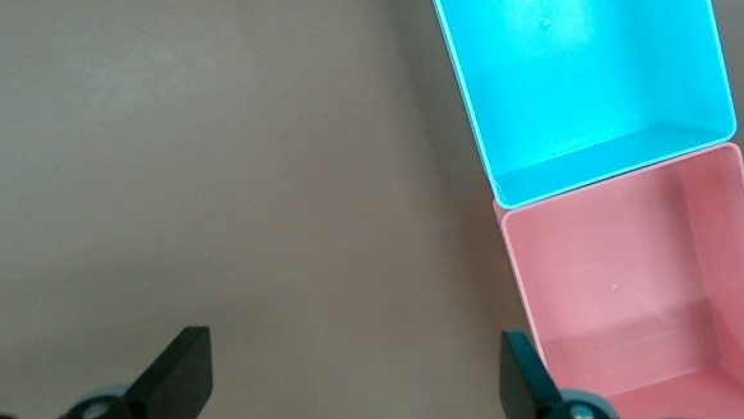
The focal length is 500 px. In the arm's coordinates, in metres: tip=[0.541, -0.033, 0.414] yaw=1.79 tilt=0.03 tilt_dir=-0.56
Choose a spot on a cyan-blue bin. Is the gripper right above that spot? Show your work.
Cyan-blue bin: pixel (460, 72)
Spot straight below the gripper: (387, 163)
Gap right in the image ≈ 0.072 m
Gap up in the image ≈ 0.100 m
Image right, in the arm's axes = (cos(yaw), sin(yaw)) = (cos(1.79), sin(1.79)) = (-0.217, 0.976)
Image up, in the arm's axes = (-sin(yaw), cos(yaw)) = (-0.976, -0.217)
Move = gap right × image right + gap up × image up = 0.072 × (-0.217, 0.976) + 0.100 × (-0.976, -0.217) = (-0.113, 0.049) m
New position = tip + move = (0.541, -0.033) + (-0.113, 0.049) = (0.428, 0.016) m
Length of the move = √((-0.113)² + 0.049²) = 0.123 m
Lined up (within 0.02 m)? 0.123 ≥ 0.02, so no
